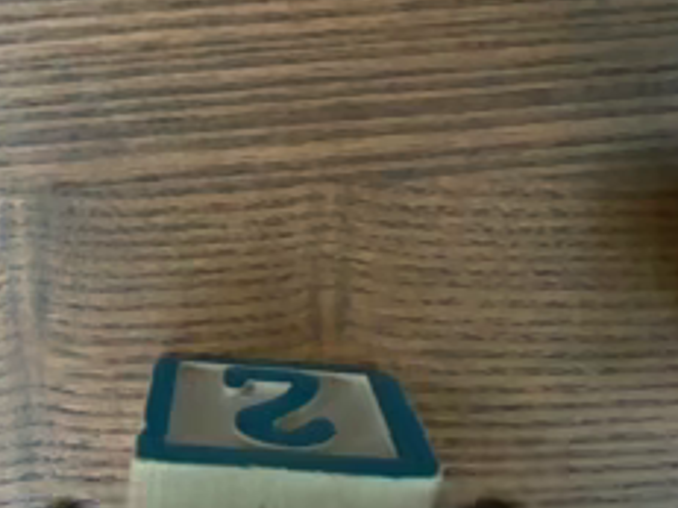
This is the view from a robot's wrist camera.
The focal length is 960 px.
(1) The spot at (x=215, y=300) — depth?
A) 11.5 centimetres B) 7.3 centimetres
Solution: A
(2) From where this photo was taken, how far away is the spot at (x=60, y=95)?
A) 10.8 centimetres B) 6.8 centimetres
Solution: A
(3) Find the depth of the spot at (x=145, y=189).
A) 11.1 centimetres B) 21.2 centimetres
Solution: A
